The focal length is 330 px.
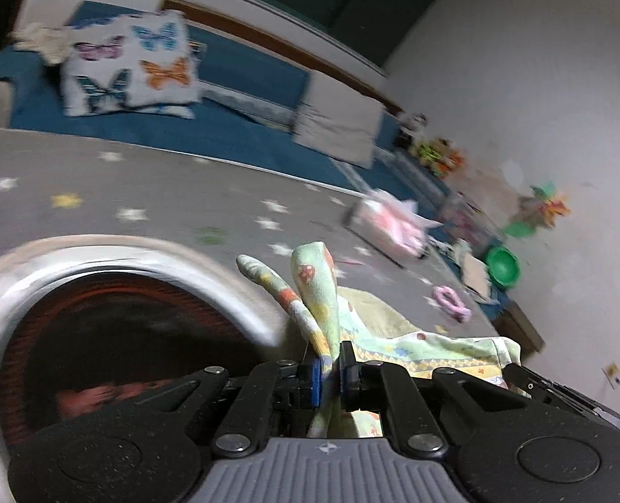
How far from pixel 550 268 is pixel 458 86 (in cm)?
155.1

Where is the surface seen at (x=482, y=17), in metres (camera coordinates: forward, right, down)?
(1.981, 1.395, -2.009)

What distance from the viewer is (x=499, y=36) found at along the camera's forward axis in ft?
6.18

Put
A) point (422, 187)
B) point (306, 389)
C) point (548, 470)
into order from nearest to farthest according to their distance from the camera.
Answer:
point (548, 470) → point (306, 389) → point (422, 187)

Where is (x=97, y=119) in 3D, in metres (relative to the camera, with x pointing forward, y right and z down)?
(0.967, -0.789, -0.495)

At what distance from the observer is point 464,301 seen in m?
0.59

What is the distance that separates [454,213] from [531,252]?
0.56 m

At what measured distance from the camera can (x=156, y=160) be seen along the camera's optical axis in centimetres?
40.2

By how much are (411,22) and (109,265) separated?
3323mm

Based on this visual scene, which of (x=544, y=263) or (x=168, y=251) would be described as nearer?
(x=168, y=251)

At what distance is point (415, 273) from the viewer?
0.56 meters

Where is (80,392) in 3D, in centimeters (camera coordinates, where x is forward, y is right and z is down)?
(16.7, -15.5, 9.0)

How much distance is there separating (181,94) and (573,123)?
7.392ft

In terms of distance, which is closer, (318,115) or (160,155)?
(160,155)

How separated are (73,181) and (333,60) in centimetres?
258.6

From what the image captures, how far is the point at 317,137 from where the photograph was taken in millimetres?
1877

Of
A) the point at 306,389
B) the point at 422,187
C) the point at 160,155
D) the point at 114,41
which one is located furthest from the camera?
the point at 422,187

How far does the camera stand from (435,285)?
567mm

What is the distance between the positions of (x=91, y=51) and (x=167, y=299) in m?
1.28

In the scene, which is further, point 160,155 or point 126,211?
point 160,155

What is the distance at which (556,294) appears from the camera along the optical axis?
156.7 cm

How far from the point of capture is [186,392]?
8.2cm

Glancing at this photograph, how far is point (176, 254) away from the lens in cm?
30.6
